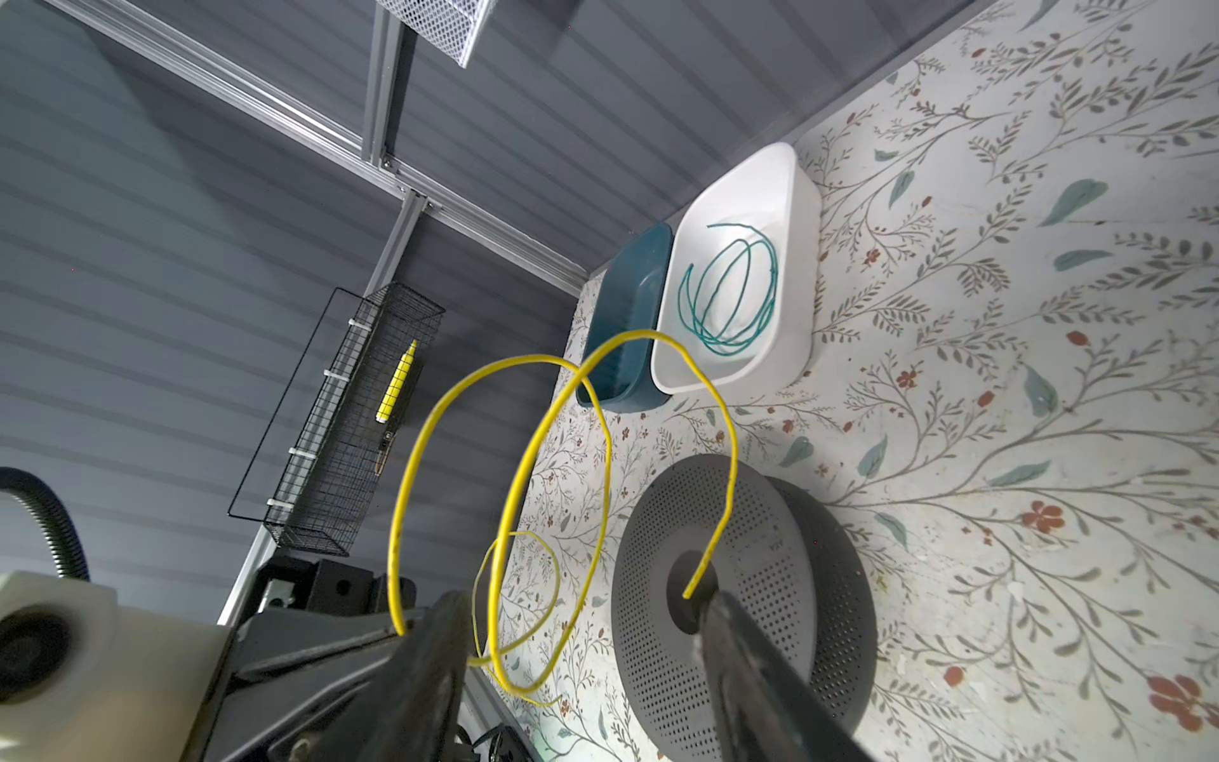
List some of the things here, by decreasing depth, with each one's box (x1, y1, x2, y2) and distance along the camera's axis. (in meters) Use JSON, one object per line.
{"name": "black wire basket", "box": [262, 283, 444, 556], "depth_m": 0.686}
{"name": "blue plastic bin", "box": [577, 222, 674, 413], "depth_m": 0.684}
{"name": "teal cable", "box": [678, 223, 778, 357], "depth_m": 0.474}
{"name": "white plastic bin", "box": [651, 143, 821, 403], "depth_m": 0.469}
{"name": "gray spool", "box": [611, 455, 816, 762], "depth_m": 0.282}

